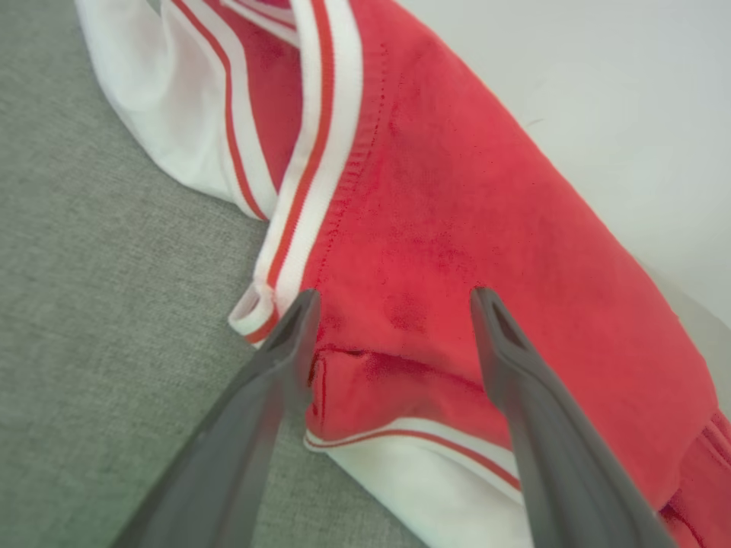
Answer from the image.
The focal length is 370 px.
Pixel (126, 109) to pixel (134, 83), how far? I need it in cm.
1.0cm
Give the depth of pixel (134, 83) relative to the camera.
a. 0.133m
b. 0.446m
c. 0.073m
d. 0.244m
a.
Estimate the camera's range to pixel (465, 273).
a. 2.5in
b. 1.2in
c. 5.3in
c.
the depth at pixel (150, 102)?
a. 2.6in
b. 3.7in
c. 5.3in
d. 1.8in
c.
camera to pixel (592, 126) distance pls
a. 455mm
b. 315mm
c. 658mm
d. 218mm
a.
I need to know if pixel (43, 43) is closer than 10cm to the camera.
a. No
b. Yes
a.
